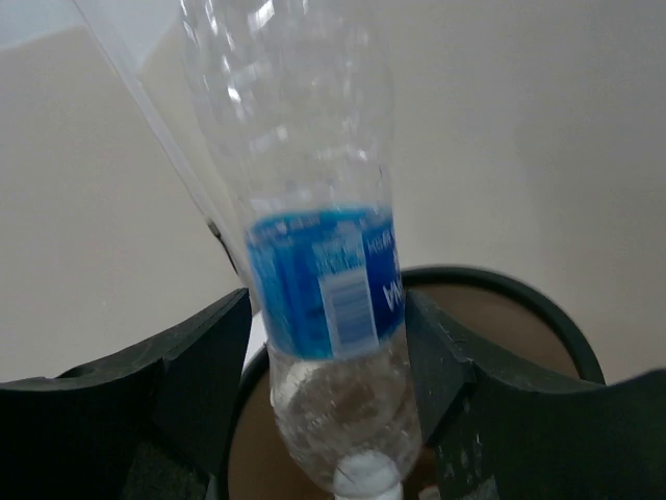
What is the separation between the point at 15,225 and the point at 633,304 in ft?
2.406

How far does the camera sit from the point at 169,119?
67.0 cm

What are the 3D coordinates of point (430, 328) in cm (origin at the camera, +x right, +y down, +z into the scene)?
(2.3, 2.1, 10.5)

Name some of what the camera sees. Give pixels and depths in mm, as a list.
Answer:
- blurred bottle (323, 281): 125 mm

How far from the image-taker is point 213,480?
111mm

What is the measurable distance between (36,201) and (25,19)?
26.4 cm

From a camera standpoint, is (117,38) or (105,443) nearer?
(105,443)

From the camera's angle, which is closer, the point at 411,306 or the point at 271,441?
the point at 411,306

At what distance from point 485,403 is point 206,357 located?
69mm

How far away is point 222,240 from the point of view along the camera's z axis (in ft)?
2.557

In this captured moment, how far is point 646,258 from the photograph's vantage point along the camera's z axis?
0.235 meters

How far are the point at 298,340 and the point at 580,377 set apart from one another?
0.122 metres

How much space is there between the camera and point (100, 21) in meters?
0.609

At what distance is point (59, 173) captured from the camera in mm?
605

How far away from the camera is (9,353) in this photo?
592 mm

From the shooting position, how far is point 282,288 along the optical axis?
0.128 m

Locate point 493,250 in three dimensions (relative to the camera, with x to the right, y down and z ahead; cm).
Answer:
(11.8, 0.3, 31.8)

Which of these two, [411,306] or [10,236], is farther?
[10,236]
